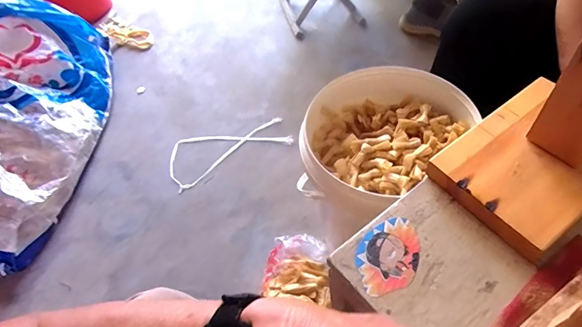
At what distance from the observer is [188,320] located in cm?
26.2

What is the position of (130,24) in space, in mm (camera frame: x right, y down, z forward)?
(-665, -579, 1614)

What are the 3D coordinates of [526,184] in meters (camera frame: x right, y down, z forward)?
(0.245, 0.022, 0.381)

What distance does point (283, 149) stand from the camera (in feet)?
3.523

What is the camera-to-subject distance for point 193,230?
3.092ft

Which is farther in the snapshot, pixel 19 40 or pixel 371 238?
pixel 19 40

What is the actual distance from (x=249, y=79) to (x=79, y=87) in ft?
1.655

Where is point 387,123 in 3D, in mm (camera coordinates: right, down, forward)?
(184, -77, 708)

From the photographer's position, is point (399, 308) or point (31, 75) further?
point (31, 75)

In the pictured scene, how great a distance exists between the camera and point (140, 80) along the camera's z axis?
1336 mm

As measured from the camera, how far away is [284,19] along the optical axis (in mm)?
1520

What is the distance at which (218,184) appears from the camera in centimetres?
103.1

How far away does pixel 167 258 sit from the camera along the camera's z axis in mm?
902

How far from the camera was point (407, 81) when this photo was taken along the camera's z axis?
72.6 cm

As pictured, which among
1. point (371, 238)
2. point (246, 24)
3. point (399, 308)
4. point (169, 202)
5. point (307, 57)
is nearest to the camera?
point (399, 308)

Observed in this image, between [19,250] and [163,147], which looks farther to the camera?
[163,147]

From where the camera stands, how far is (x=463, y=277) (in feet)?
1.184

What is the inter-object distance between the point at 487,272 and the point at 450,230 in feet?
0.171

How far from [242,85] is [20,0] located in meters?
0.641

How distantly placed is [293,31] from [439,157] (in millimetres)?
1135

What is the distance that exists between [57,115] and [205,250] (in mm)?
553

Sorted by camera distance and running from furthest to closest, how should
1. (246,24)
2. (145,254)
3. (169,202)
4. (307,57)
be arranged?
(246,24) > (307,57) > (169,202) > (145,254)

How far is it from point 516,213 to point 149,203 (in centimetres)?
86.6
